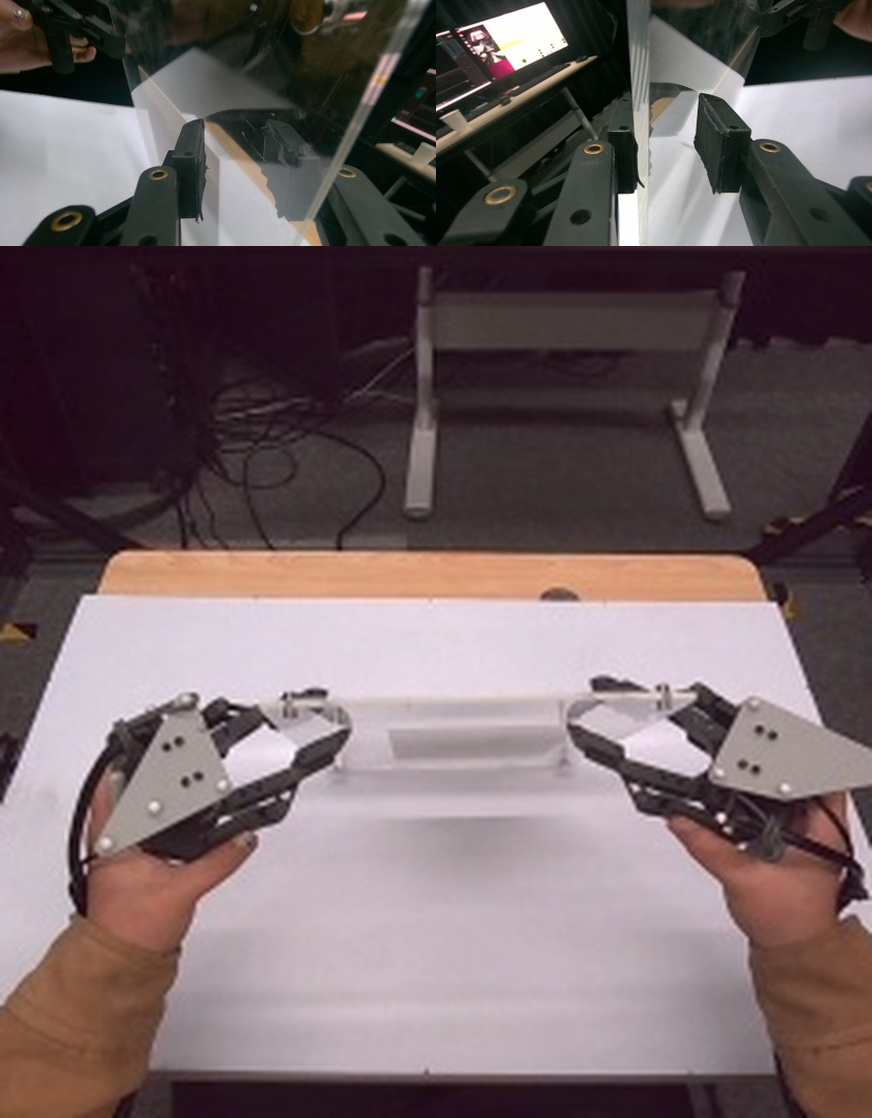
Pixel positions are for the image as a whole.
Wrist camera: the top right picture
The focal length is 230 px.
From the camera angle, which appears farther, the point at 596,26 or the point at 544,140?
the point at 596,26

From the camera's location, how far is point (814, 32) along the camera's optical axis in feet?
0.839

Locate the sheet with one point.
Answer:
(643, 126)

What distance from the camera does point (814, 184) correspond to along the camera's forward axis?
0.061 metres

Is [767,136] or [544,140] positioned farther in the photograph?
[544,140]

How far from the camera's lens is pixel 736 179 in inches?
3.57

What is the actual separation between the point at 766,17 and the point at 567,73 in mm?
1332

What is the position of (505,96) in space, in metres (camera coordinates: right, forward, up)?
(-0.914, 1.404, 0.162)

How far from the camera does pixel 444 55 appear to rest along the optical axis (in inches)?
52.75

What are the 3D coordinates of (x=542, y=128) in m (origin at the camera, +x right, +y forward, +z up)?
(-0.983, 2.014, -0.047)

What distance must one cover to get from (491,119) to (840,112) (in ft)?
4.209

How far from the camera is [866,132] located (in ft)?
1.099

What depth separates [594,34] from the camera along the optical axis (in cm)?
243.6

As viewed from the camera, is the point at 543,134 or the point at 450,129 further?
the point at 543,134

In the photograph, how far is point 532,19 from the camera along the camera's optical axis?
64.78 inches

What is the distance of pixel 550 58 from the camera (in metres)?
1.951

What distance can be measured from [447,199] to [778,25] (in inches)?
75.19

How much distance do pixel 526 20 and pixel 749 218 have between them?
6.428 feet
